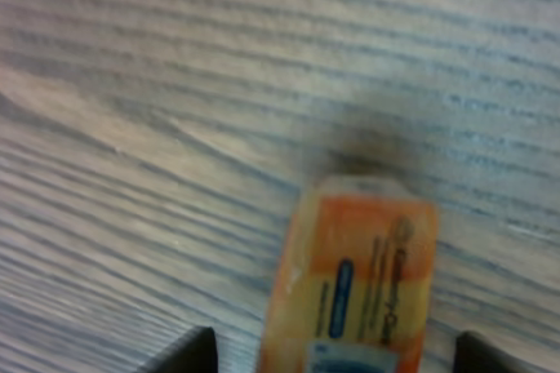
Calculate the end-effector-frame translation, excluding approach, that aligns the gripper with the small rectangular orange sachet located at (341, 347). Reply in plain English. 0.1 cm to the right and 1.9 cm up, roughly.
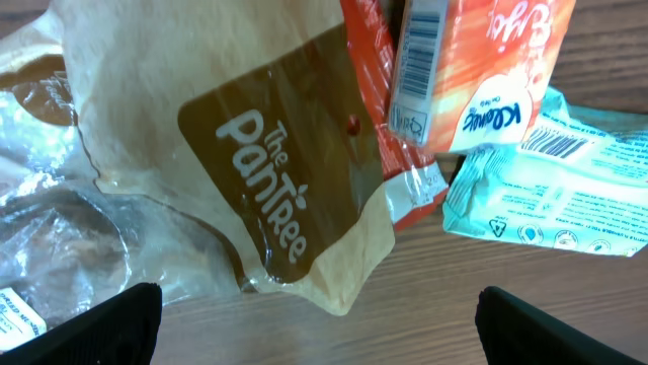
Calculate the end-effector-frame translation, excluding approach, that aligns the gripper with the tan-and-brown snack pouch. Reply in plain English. 3.5 cm to the left and 4.4 cm up, roughly.
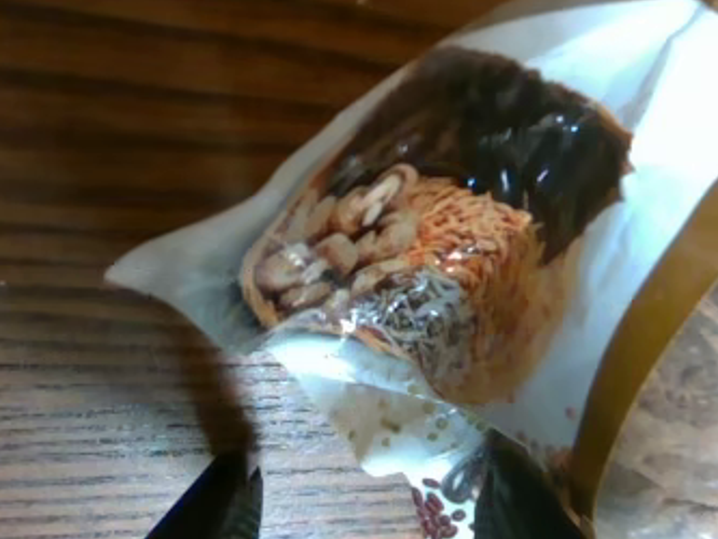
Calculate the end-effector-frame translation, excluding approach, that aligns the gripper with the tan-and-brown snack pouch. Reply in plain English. 3.5 cm to the right and 3.6 cm up, roughly.
